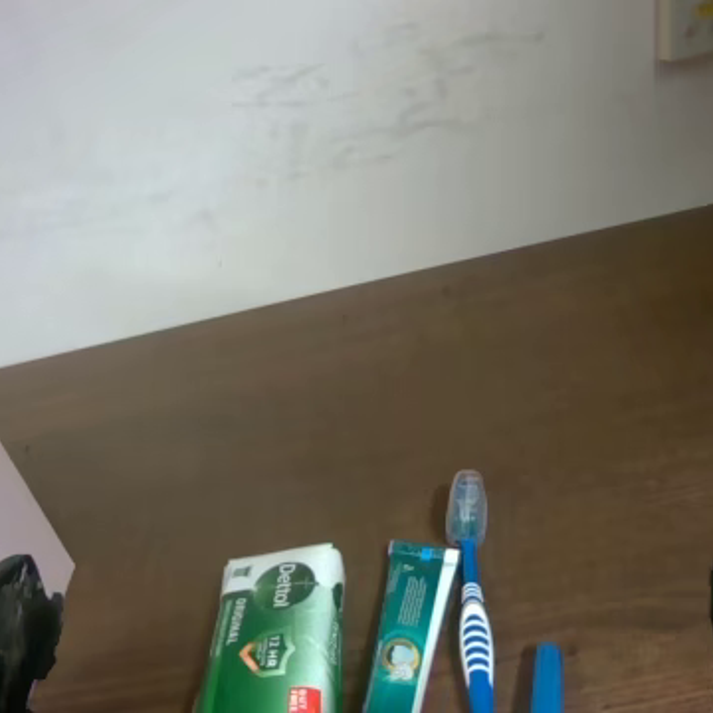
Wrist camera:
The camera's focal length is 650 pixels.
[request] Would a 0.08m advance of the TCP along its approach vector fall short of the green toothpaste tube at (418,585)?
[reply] yep
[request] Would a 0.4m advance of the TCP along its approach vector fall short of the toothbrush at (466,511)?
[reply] nope
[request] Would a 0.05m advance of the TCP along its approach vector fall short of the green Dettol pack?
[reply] yep
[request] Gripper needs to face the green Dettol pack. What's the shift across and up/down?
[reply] Adjust 0.03m to the left and 0.14m down.
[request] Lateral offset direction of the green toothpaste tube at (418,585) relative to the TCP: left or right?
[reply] Right, as far as I can tell.
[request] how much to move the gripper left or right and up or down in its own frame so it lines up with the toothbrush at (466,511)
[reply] To center the toothbrush at (466,511) on the tool axis, the gripper moves 0.05m to the right and 0.13m down.
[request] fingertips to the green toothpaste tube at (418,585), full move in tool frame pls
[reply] It's 0.03m to the right, 0.14m down and 0.15m forward.
